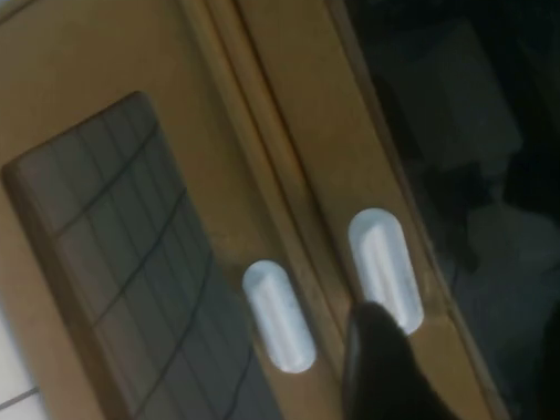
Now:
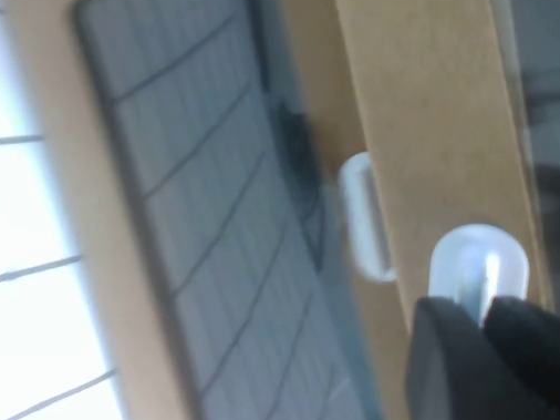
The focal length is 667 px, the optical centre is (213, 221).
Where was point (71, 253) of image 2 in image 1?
[28, 386]
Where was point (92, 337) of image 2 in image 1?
out of view
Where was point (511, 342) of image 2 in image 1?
on the gripper
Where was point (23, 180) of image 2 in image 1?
out of view
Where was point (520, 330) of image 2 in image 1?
on the gripper
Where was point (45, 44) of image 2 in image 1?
out of view
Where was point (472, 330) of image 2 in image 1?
on the gripper
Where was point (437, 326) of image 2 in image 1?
on the gripper
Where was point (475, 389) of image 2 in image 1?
on the gripper
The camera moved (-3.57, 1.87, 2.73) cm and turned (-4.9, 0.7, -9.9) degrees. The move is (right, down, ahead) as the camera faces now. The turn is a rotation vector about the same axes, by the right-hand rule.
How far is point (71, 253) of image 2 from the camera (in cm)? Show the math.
Same point in image 1: (28, 386)
Lens distortion: small
Corrected for the turn = (28, 386) rotated by (4.9, -0.7, 9.9) degrees = (2, 293)
Parallax in x = 2 - 71 = -69 px
Pixels from centre = 2 - 213 = -211 px
Depth = (focal length * move right - pixels from centre * move ahead) / parallax = (667 * (-3.57) - (-211) * 2.73) / (-69) = (-2381.19 - (-576.03)) / (-69) = -1805.16 / (-69) = 26.2 cm
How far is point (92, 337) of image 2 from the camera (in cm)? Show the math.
Same point in image 1: out of view, so can't triangulate
Depth ≈ 27.3 cm
